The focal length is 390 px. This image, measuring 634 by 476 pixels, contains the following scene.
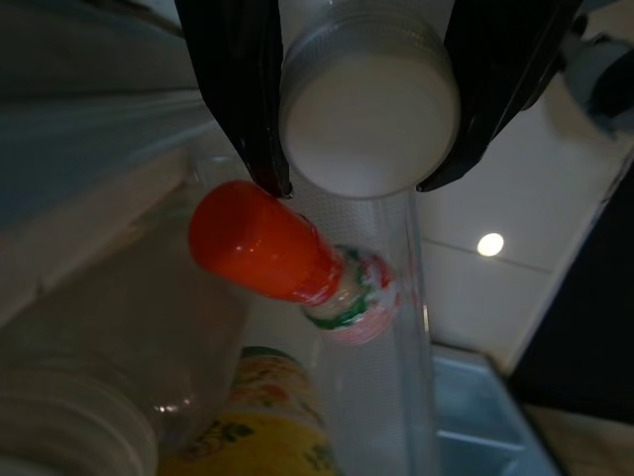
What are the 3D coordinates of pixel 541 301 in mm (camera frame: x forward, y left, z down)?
(960, -552, 132)

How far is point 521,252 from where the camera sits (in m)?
0.92

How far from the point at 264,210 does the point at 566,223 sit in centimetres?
99.4

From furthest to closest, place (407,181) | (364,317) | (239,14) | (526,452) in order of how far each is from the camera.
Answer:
1. (526,452)
2. (364,317)
3. (407,181)
4. (239,14)

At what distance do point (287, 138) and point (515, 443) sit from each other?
950mm

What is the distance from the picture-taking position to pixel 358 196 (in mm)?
89

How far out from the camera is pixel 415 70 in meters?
0.07

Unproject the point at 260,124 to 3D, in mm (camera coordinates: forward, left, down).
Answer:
(78, 11, -24)

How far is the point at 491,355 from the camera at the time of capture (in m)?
1.02

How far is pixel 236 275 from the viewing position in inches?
4.29

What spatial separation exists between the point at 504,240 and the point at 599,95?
0.43 metres

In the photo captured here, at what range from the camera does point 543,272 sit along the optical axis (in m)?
0.94

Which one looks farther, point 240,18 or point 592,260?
point 592,260

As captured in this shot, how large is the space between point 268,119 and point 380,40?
0.03 m

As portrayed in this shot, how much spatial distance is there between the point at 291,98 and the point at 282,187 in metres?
0.03

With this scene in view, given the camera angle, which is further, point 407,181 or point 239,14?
point 407,181

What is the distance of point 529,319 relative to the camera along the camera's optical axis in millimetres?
978

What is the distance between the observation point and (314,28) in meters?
0.08

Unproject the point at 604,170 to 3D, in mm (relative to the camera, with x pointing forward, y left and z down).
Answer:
(877, -649, -177)

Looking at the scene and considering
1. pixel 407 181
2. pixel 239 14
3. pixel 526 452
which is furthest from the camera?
pixel 526 452

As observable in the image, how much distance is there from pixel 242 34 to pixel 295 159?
0.03 meters

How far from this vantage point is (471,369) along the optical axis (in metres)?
0.95

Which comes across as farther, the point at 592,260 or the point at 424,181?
the point at 592,260
